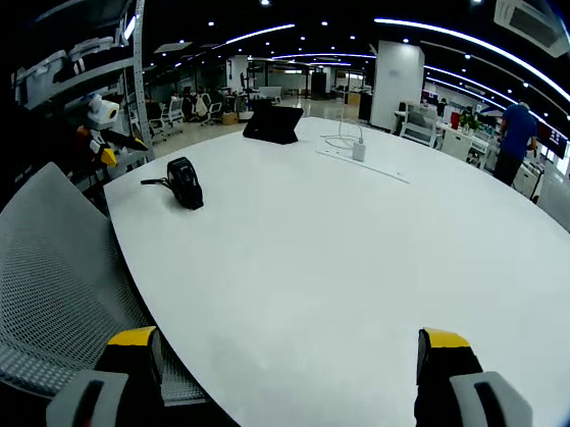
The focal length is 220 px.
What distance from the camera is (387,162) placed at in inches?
23.92

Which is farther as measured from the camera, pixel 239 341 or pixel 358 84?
pixel 358 84

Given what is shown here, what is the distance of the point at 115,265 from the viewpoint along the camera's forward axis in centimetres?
26.6

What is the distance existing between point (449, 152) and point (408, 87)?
9.689 ft

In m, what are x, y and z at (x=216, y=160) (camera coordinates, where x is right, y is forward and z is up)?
(-0.197, 0.595, 0.156)

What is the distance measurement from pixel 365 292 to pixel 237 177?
37.6 centimetres

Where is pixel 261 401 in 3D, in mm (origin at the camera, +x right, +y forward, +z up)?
(-20, 135, -163)

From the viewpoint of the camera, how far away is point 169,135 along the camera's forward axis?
13.958ft

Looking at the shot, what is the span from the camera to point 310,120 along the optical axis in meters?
1.122

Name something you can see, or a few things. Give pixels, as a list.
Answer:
- grey mesh chair (40, 285)

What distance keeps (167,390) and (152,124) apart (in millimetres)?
5216

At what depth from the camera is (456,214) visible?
1.265 ft

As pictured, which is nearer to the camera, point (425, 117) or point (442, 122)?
point (425, 117)

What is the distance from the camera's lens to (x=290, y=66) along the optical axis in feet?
18.261

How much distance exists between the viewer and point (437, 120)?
265.1 centimetres

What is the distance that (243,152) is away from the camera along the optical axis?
650mm

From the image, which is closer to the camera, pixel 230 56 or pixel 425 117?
pixel 425 117

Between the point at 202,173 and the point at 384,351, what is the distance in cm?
52.9
